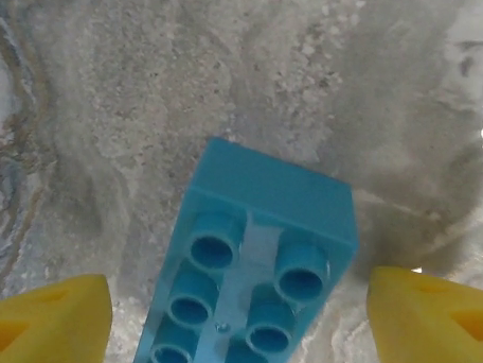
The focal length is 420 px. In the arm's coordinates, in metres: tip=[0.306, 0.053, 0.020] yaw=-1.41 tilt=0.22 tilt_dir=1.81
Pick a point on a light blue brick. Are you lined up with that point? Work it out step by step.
Light blue brick: pixel (249, 272)
Where the gripper would land: (239, 290)
Gap right in the image ≈ 0.005 m
Gap up in the image ≈ 0.016 m
Image right, in the arm's axes = (cos(yaw), sin(yaw)) = (cos(-1.41), sin(-1.41)) = (0.160, -0.987)
Image up, in the arm's axes = (-sin(yaw), cos(yaw)) = (0.987, 0.160)
Move = gap right × image right + gap up × image up = 0.005 × (0.160, -0.987) + 0.016 × (0.987, 0.160) = (0.017, -0.002) m
New position = tip + move = (0.306, 0.053) + (0.017, -0.002) = (0.323, 0.051) m
Distance to move = √(0.017² + (-0.002)²) = 0.017 m
Lined up (within 0.02 m)? 0.017 < 0.02, so yes
